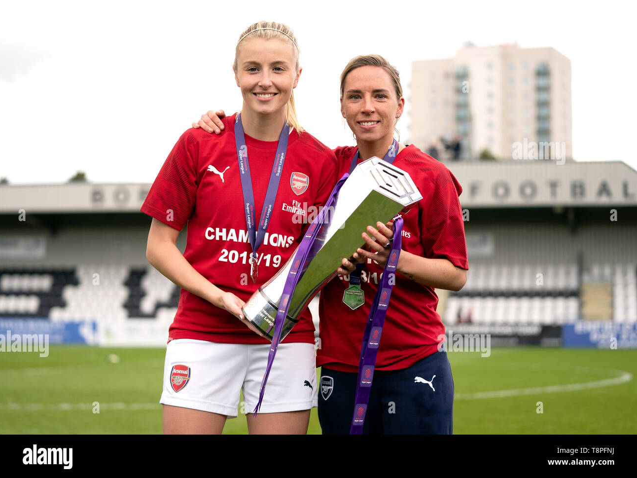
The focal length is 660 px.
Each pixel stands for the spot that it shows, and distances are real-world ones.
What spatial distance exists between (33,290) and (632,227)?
70.0 feet

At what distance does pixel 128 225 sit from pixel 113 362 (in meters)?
11.3

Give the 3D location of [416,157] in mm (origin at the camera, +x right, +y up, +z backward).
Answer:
(380, 316, -2582)

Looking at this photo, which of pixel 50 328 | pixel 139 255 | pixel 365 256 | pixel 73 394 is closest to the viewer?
pixel 365 256

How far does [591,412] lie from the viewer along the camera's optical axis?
8.04 meters

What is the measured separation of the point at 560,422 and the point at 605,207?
53.0 feet

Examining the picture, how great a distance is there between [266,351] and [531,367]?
12.0 m

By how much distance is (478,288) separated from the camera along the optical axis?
23.0 meters

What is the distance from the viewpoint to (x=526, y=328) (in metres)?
19.0

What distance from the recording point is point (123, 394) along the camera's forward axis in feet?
30.9

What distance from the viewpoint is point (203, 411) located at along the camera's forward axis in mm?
2373

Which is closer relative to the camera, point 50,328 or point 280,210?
point 280,210

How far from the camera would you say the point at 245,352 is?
2463mm

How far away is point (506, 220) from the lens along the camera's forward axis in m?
23.2

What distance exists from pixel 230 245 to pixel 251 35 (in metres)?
0.77

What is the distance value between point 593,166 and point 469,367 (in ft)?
33.6

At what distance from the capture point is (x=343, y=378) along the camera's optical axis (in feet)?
8.39

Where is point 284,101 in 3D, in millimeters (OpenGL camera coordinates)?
(-127, 506, -2455)

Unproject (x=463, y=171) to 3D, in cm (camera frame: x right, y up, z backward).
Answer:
(475, 220, -2175)

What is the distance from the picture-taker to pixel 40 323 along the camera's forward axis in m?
20.7

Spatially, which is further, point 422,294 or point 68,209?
point 68,209

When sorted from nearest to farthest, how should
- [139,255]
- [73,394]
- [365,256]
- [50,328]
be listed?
[365,256] < [73,394] < [50,328] < [139,255]

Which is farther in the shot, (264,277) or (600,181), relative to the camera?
(600,181)
